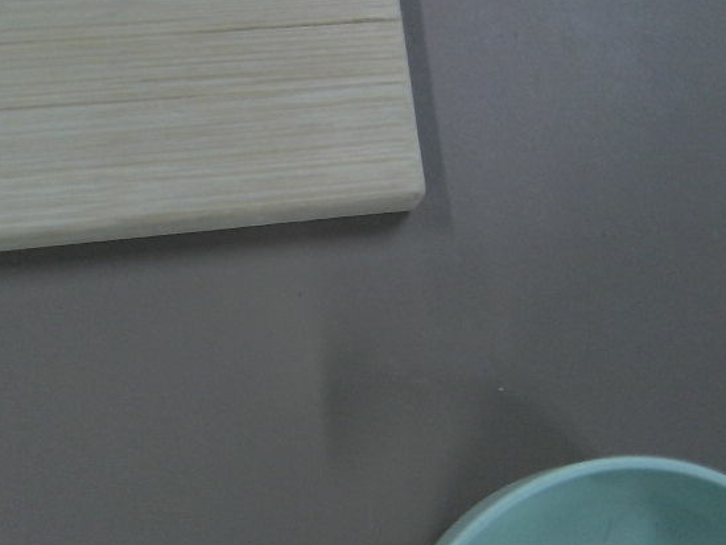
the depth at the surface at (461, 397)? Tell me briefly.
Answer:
Maybe 0.211m.
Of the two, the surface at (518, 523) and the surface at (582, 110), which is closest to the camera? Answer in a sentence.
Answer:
The surface at (518, 523) is the nearer one.
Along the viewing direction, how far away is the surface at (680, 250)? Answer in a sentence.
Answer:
The surface at (680, 250) sits about 0.232m away.
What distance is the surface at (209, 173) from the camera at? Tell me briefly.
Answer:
Looks like 0.197m.
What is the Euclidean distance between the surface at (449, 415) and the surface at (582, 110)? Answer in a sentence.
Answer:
I get 0.125m.
